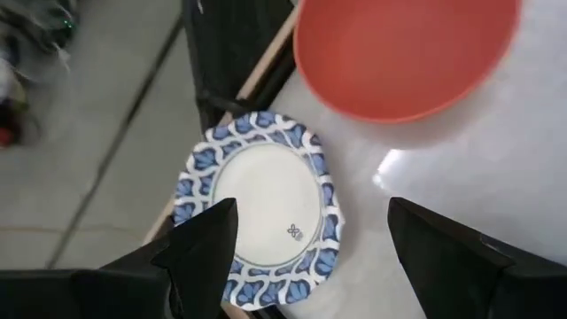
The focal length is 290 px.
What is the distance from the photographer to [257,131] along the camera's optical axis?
295 mm

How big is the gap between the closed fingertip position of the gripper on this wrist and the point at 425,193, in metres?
0.180

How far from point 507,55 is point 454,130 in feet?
0.241

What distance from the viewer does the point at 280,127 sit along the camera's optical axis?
0.912ft

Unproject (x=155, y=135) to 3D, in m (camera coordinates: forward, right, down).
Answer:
(1.405, -0.643, -0.136)

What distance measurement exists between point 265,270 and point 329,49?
228 millimetres

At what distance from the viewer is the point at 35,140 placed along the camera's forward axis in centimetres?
189.1

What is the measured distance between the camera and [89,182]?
1616mm

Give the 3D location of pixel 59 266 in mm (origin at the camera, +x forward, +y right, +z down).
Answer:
(1673, -1336, 610)

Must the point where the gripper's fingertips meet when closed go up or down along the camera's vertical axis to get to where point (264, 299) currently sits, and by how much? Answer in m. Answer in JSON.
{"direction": "down", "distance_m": 0.103}

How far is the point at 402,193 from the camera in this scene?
0.849ft

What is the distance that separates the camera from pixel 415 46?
25.8 centimetres

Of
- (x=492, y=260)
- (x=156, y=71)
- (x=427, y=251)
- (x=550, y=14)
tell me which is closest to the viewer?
(x=492, y=260)

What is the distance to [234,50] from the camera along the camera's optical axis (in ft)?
2.054

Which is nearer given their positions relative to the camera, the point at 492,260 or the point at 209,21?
the point at 492,260

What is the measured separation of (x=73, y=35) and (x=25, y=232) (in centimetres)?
132.4

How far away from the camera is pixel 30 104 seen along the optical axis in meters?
1.953

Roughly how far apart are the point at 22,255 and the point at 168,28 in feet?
5.773

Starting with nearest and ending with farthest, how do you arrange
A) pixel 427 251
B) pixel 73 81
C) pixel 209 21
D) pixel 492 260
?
pixel 492 260 → pixel 427 251 → pixel 209 21 → pixel 73 81

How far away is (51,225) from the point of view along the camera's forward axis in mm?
1743

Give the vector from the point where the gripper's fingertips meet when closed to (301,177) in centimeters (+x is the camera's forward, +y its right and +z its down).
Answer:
(19.2, 0.6, -0.3)

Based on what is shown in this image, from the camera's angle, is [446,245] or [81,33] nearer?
[446,245]

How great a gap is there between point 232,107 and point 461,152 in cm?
22.0

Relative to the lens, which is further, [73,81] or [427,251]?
[73,81]

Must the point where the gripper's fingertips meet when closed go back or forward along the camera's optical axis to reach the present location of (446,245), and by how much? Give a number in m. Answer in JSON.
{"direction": "back", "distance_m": 0.036}

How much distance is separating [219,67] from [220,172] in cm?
39.1

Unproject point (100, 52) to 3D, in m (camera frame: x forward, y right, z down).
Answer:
(1.660, -1.086, -0.644)
